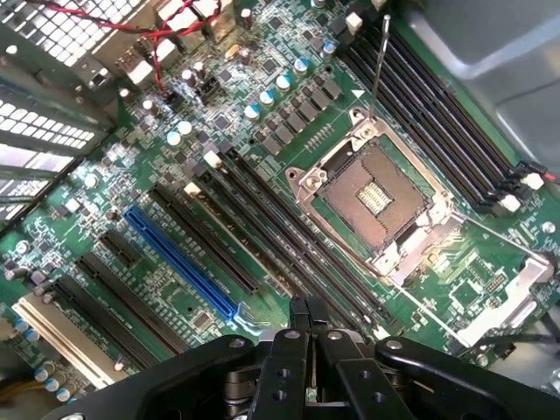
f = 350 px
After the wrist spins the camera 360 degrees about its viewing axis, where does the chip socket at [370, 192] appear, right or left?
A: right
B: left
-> A
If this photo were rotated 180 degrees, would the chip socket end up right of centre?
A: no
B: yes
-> A
